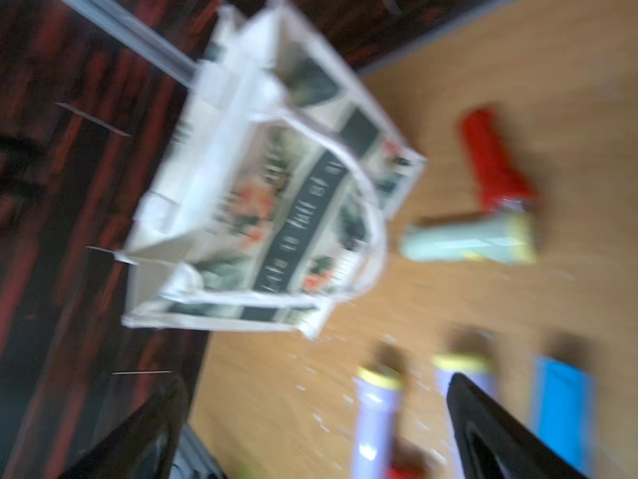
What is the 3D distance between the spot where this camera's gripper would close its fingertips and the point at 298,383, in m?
0.343

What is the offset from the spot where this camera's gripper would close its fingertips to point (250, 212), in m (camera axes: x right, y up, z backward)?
(-0.062, 0.074, -0.157)

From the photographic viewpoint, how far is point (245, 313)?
326mm

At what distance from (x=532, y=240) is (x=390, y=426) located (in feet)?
0.704

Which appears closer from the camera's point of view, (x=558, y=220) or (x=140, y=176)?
(x=558, y=220)

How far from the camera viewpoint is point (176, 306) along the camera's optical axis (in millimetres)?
259

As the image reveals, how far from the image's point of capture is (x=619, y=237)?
9.03 inches

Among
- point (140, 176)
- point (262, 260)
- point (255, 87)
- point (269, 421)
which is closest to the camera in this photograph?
point (255, 87)

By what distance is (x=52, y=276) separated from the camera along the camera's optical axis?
1.572ft

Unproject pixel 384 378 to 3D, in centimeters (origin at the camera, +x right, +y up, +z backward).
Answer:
(6.7, -13.4, -28.3)

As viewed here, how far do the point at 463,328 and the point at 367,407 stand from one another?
0.125 metres

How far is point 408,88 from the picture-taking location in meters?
0.419

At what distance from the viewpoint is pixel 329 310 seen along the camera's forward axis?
0.400m

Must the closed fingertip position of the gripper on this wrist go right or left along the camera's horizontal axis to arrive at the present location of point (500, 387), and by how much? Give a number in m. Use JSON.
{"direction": "right", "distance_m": 0.168}

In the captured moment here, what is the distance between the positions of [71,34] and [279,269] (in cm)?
60.9

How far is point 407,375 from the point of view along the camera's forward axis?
1.001ft

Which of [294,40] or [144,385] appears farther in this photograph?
[144,385]

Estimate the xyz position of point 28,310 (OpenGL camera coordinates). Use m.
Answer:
(-0.524, -0.120, -0.457)

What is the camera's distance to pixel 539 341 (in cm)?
24.3

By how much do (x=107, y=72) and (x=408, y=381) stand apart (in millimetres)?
743

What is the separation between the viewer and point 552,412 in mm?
203

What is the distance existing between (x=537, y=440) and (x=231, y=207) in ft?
0.731

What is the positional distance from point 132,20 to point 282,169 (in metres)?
0.560

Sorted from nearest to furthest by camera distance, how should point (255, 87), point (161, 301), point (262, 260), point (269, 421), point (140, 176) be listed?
point (255, 87) < point (161, 301) < point (262, 260) < point (269, 421) < point (140, 176)

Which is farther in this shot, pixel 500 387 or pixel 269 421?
pixel 269 421

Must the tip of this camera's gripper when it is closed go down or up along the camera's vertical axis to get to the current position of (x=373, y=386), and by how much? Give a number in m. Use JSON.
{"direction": "down", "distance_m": 0.093}

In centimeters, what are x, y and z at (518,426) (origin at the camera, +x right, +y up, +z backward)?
(5.3, -4.7, -7.4)
